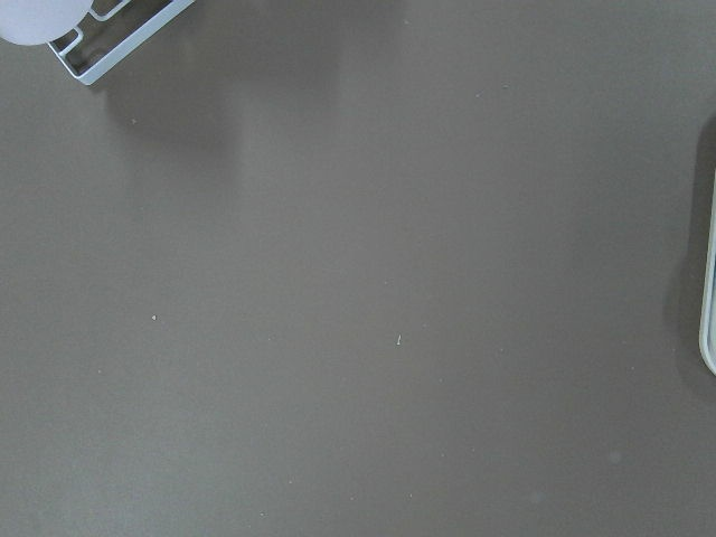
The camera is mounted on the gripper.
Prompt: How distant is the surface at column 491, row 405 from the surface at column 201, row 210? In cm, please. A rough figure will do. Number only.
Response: 26

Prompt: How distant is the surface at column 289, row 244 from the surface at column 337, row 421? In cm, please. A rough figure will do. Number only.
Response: 14

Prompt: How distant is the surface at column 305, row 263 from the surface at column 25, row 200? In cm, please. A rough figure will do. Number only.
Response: 23

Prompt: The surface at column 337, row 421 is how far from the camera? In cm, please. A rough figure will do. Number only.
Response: 39

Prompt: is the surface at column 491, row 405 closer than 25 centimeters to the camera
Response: no

